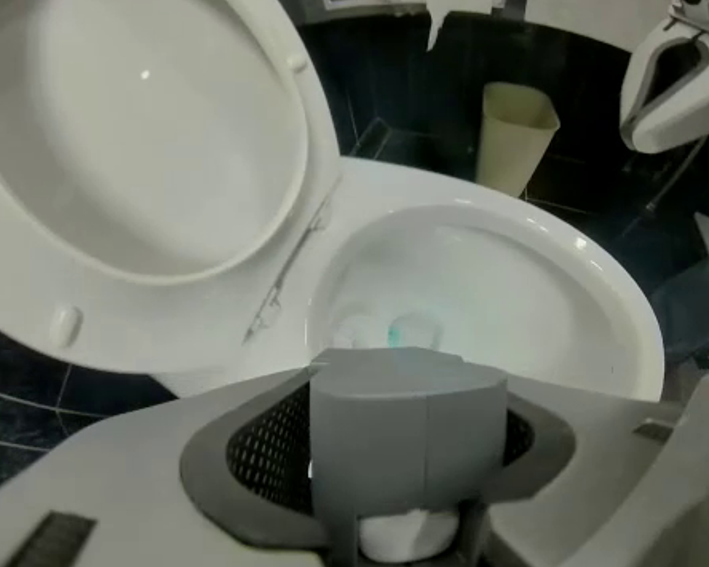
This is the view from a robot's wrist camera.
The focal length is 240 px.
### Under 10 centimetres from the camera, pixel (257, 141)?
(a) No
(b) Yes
(a) No

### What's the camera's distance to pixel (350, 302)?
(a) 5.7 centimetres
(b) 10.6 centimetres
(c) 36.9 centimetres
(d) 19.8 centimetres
(c) 36.9 centimetres

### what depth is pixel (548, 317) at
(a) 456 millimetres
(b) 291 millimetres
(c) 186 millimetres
(b) 291 millimetres

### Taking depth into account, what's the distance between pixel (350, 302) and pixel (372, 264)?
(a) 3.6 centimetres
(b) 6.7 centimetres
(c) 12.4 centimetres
(b) 6.7 centimetres

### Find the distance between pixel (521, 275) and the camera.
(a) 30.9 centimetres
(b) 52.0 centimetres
(a) 30.9 centimetres

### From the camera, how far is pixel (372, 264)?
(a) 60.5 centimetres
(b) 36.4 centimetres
(b) 36.4 centimetres

